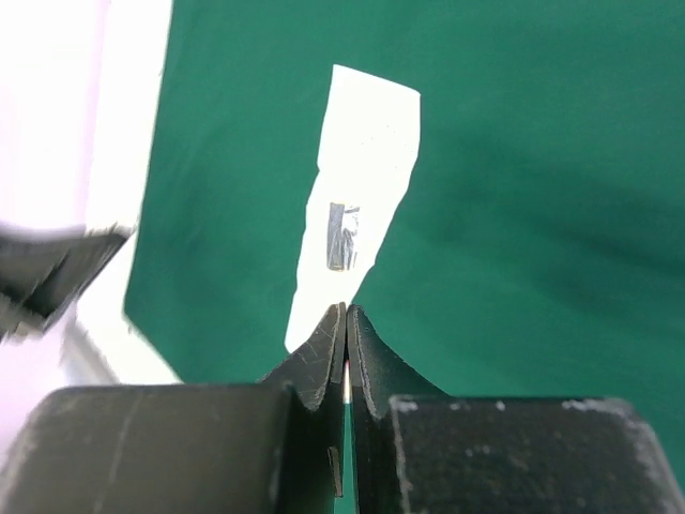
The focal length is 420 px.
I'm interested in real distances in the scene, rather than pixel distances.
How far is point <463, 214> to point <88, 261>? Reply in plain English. The actual distance between point <463, 214> and point <88, 261> is close to 0.29 m.
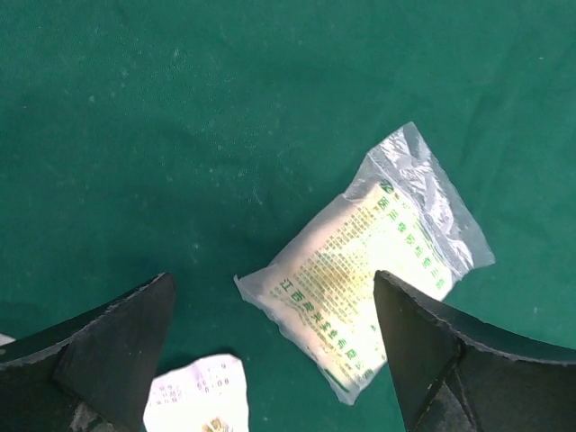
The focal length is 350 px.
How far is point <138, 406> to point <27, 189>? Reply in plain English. The actual distance between point <138, 406> and point <27, 189> is close to 0.10 m.
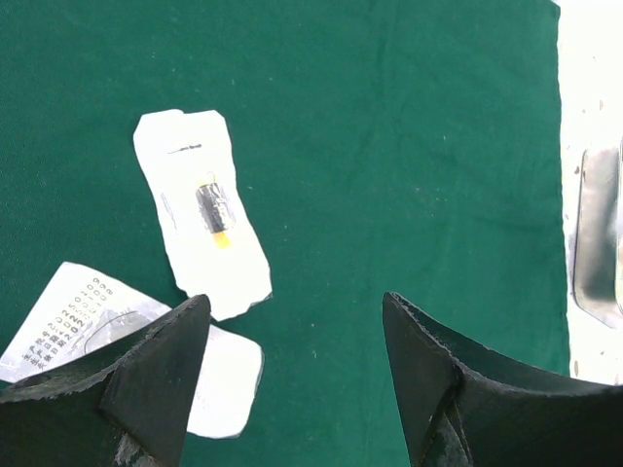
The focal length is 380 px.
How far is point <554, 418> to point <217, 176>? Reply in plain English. The actual distance between point <554, 418> and point <217, 176> is close to 0.19 m.
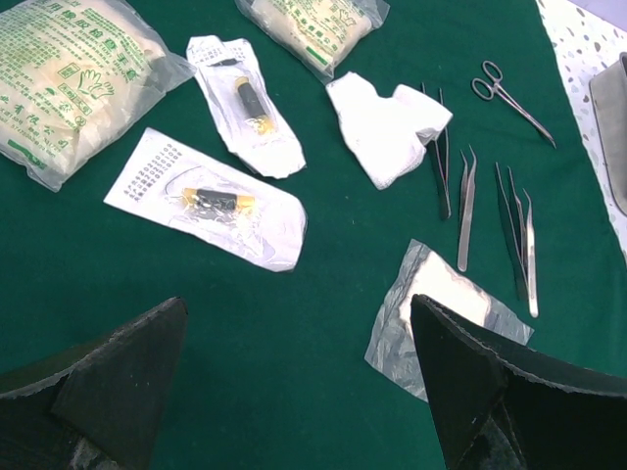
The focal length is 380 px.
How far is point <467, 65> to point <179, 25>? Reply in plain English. The actual distance between point <467, 65> and point <179, 25> is close to 0.30 m.
